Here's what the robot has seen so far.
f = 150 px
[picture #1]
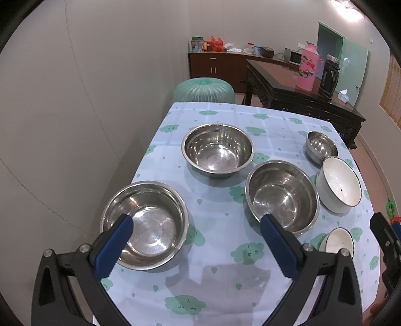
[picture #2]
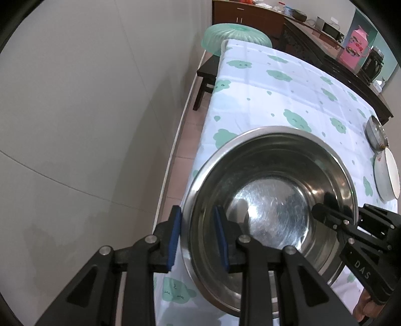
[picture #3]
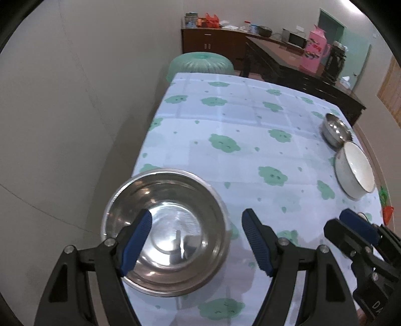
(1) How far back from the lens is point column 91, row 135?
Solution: Approximately 17.0 in.
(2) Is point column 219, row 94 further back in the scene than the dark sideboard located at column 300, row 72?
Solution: No.
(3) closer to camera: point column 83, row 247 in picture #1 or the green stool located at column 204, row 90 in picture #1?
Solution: Point column 83, row 247 in picture #1.
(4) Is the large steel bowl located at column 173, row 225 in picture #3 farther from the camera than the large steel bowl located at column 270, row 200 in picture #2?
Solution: Yes.
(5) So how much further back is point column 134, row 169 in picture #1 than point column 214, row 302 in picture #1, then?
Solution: Approximately 25.2 in.
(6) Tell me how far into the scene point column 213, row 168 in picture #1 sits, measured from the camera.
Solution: Approximately 15.2 in.
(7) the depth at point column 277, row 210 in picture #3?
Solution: Approximately 9.7 in.
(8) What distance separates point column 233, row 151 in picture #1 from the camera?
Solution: Approximately 16.2 in.
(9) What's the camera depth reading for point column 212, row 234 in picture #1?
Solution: Approximately 11.2 in.
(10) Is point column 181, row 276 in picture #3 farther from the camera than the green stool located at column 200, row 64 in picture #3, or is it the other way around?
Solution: The green stool located at column 200, row 64 in picture #3.
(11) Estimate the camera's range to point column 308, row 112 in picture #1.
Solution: Approximately 29.7 in.
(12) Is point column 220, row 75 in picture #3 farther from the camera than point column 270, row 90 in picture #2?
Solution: Yes.
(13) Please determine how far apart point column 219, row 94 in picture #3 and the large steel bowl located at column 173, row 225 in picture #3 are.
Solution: Approximately 15.2 in.
